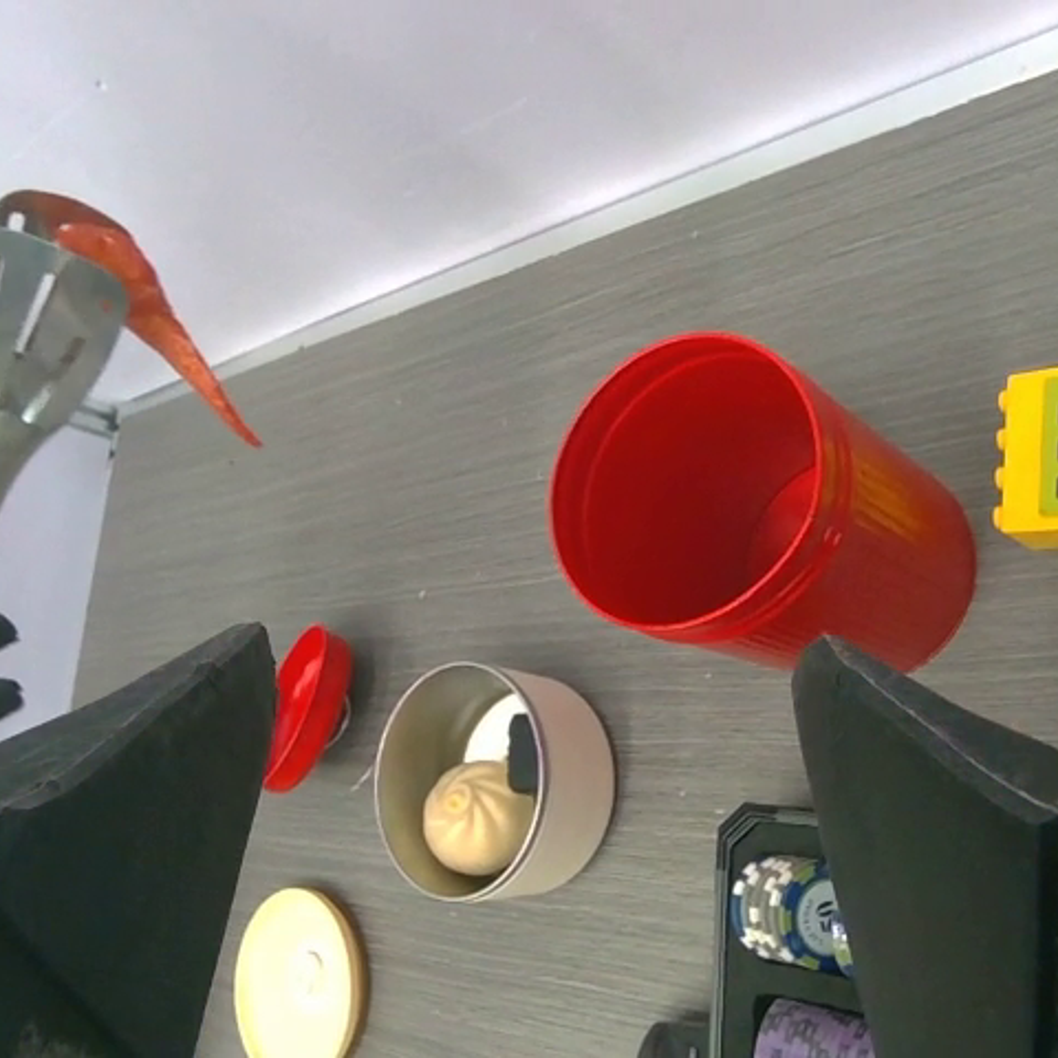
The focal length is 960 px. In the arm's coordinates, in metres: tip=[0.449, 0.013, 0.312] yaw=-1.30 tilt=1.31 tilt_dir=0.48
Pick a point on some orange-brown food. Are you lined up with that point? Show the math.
Orange-brown food: at (78, 225)
Going straight down, the gripper lands at: (1010, 799)
Error right in the picture ≈ -0.142 m
Error up in the picture ≈ 0.138 m
Picture right, in the arm's axes = (cos(yaw), sin(yaw)) = (cos(-1.30), sin(-1.30)) = (0.267, -0.964)
Picture up, in the arm's axes = (-sin(yaw), cos(yaw)) = (0.964, 0.267)
Move = error right * picture right + error up * picture up = -0.142 * (0.267, -0.964) + 0.138 * (0.964, 0.267) = (0.095, 0.174) m
Goal = tip + move = (0.449, 0.013) + (0.095, 0.174) = (0.544, 0.187) m
Length of the move = sqrt(0.095^2 + 0.174^2) = 0.198 m
Lined up (within 0.02 m)? 0.198 >= 0.02, so no
